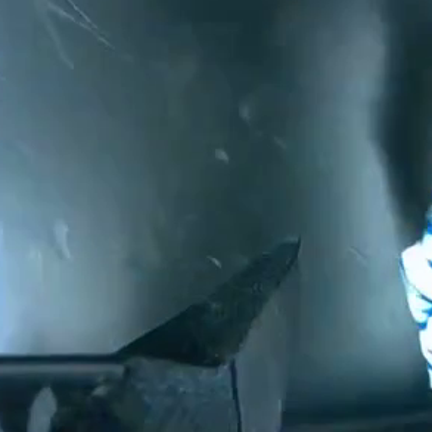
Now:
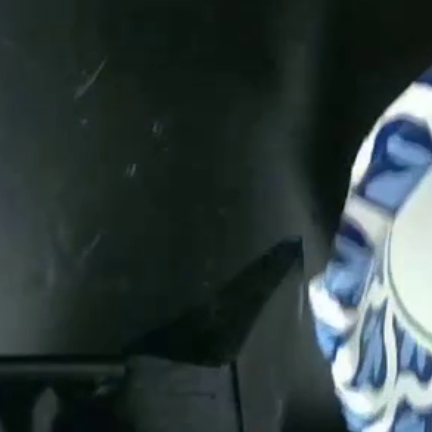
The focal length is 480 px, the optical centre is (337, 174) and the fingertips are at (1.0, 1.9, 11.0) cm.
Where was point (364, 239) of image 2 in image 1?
out of view
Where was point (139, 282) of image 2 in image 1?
[227, 261]
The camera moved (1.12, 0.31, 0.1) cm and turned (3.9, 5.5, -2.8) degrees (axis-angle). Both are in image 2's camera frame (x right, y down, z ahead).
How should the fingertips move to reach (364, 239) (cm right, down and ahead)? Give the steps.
Same point in image 1: out of view, so can't triangulate
Depth ≈ 11.3 cm
Right of the camera = (x - centre x) × depth / focal length = (364 - 337) × 11.3 / 480 = 0.6 cm
Down from the camera = (y - centre y) × depth / focal length = (239 - 174) × 11.3 / 480 = 1.5 cm
Offset = (right, down, depth) - fingertips = (0.6, 1.5, 11.3) - (1.0, 1.9, 11.0) = (-0.4, -0.4, 0.3) cm
Between the fingers? yes
